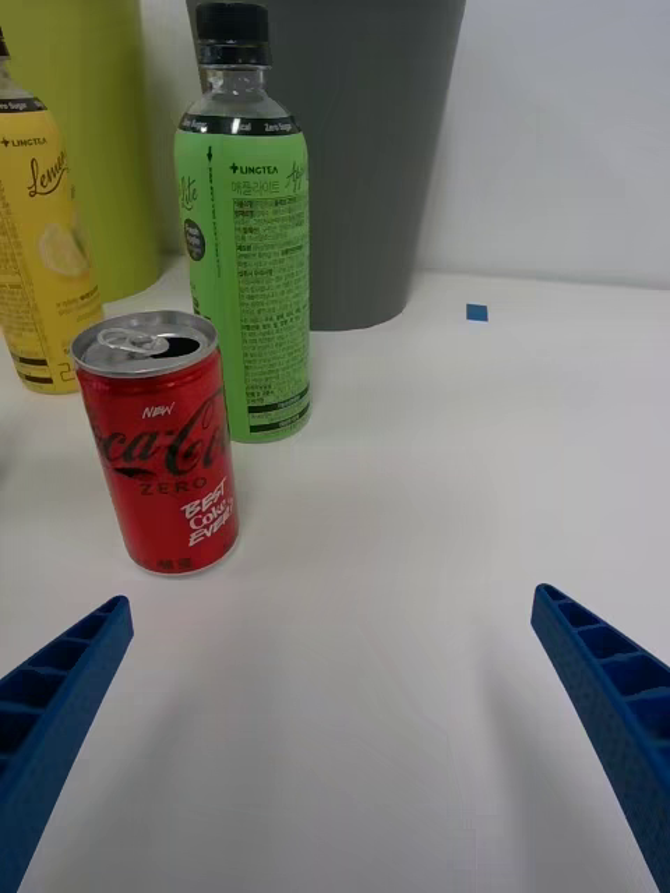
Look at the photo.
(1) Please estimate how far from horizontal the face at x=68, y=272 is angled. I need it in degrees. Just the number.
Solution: 88
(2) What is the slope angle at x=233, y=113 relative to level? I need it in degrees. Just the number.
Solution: 38
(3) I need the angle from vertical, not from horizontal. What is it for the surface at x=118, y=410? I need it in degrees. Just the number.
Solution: 1
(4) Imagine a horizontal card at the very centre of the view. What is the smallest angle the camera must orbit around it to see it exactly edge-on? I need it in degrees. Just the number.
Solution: 36
